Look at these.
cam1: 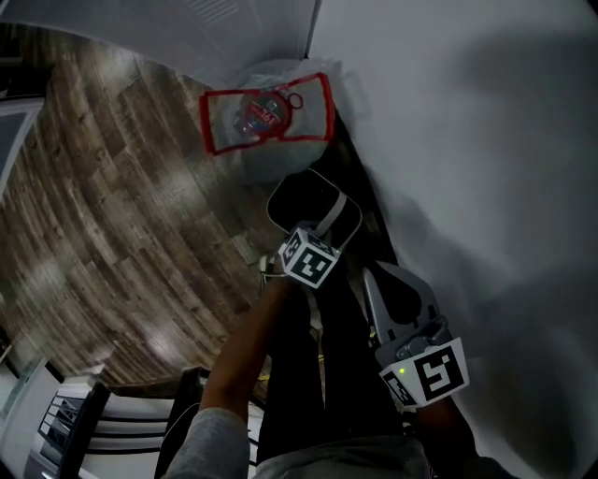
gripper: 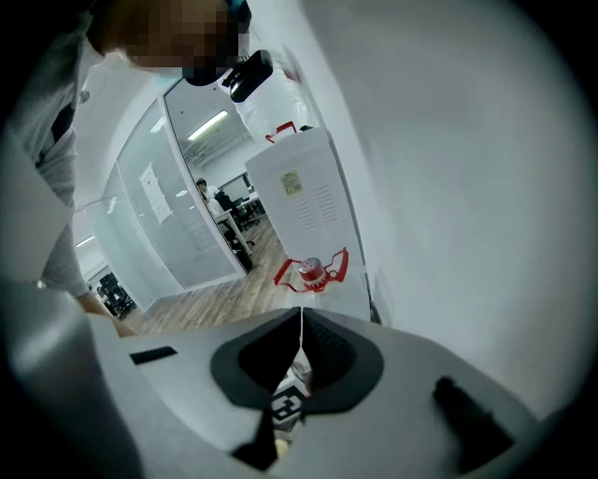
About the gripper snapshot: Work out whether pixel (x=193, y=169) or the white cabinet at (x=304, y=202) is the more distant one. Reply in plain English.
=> It would be pixel (x=193, y=169).
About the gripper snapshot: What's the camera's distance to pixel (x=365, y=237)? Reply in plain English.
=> About 43.2 centimetres.
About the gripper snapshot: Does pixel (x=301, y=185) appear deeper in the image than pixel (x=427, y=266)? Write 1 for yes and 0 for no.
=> 1
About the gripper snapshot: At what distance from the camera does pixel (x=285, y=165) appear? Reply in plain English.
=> I'd estimate 40.3 centimetres.
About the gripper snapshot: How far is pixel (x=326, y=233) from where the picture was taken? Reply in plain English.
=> Around 49.4 centimetres.
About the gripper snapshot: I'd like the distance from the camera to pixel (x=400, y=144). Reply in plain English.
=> Estimated at 11.2 centimetres.
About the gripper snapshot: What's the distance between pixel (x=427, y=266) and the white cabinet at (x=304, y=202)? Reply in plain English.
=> It comes to 37.9 centimetres.
